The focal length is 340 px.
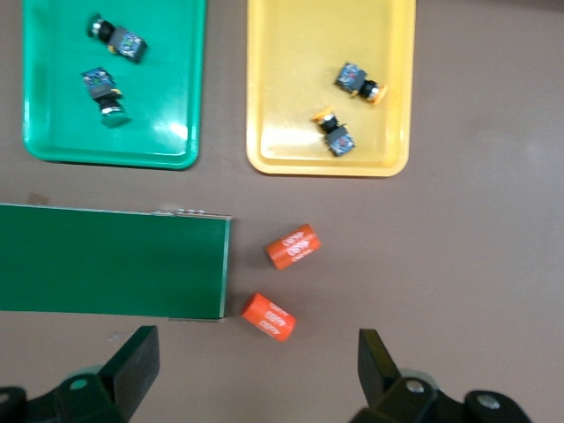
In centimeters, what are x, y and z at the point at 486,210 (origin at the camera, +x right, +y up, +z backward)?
(36.7, 0.5, -61.7)

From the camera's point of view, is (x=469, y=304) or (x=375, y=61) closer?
(x=375, y=61)

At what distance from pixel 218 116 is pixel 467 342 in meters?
0.61

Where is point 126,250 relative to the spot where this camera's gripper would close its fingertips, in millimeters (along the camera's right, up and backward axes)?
(-214, 6, -321)

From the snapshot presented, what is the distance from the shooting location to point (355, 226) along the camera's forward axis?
0.59 meters

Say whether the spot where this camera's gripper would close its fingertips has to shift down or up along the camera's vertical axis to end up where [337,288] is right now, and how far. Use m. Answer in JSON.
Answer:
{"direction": "down", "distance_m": 0.073}

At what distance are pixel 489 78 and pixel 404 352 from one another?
20.27 inches

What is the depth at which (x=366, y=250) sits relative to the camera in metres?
0.60

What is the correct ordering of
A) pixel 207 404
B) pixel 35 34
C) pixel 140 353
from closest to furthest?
pixel 140 353
pixel 35 34
pixel 207 404

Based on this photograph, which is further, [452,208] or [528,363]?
[528,363]

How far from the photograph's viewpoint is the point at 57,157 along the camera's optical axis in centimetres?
50.9

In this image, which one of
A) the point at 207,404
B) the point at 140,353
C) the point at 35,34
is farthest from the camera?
the point at 207,404

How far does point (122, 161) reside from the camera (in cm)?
52.0

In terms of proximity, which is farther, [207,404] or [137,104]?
[207,404]

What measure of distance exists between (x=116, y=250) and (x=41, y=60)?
31.3 cm

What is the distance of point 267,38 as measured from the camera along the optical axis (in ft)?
1.80

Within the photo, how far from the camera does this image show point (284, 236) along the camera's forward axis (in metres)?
0.58

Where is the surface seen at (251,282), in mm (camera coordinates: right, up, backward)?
(-56, -118, -583)

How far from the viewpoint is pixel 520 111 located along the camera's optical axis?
0.61m

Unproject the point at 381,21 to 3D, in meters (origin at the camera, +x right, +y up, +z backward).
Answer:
(0.162, 0.321, -0.566)

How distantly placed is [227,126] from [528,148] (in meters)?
0.54

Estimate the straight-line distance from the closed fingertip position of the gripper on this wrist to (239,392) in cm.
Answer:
50.8

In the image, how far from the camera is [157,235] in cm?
48.8

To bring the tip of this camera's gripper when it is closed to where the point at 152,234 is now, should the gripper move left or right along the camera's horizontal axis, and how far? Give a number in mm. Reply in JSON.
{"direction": "left", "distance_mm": 179}

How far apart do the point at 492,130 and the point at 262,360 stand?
57.8 cm

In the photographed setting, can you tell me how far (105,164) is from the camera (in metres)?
0.54

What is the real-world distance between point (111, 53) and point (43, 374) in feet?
1.74
